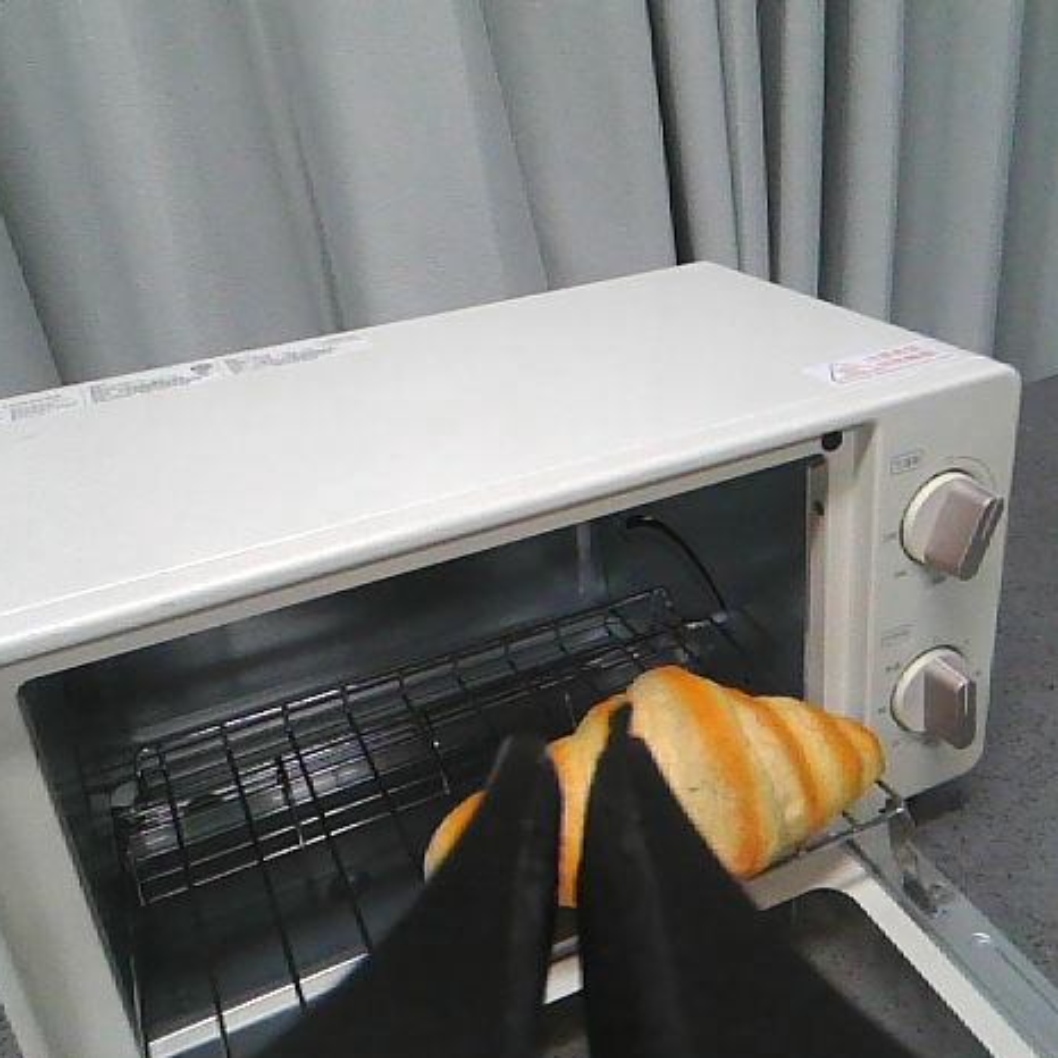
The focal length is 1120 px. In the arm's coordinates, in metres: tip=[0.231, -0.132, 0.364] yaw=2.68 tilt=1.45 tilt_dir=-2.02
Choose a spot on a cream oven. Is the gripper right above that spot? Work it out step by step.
Cream oven: pixel (232, 611)
Spot straight below the gripper: below the picture
Offset right in the picture ≈ -0.093 m
Offset up in the picture ≈ 0.163 m
Picture right, in the arm's axes = (cos(yaw), sin(yaw)) = (cos(2.68), sin(2.68)) = (-0.895, 0.445)
Picture up, in the arm's axes = (-sin(yaw), cos(yaw)) = (-0.445, -0.895)
Move = offset right × picture right + offset up × picture up = -0.093 × (-0.895, 0.445) + 0.163 × (-0.445, -0.895) = (0.011, -0.187) m
Goal = tip + move = (0.231, -0.132) + (0.011, -0.187) = (0.242, -0.319) m
Length of the move = √(0.011² + (-0.187)²) = 0.187 m
Lined up (within 0.02 m)? 0.187 ≥ 0.02, so no
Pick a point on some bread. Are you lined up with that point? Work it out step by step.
Bread: pixel (761, 770)
Spot straight below the gripper: below the picture
Offset right in the picture ≈ 0.050 m
Offset up in the picture ≈ 0.177 m
Picture right, in the arm's axes = (cos(yaw), sin(yaw)) = (cos(2.68), sin(2.68)) = (-0.895, 0.445)
Picture up, in the arm's axes = (-sin(yaw), cos(yaw)) = (-0.445, -0.895)
Move = offset right × picture right + offset up × picture up = 0.050 × (-0.895, 0.445) + 0.177 × (-0.445, -0.895) = (-0.124, -0.136) m
Goal = tip + move = (0.231, -0.132) + (-0.124, -0.136) = (0.107, -0.268) m
Length of the move = √((-0.124)² + (-0.136)²) = 0.184 m
Lined up (within 0.02 m)? 0.184 ≥ 0.02, so no
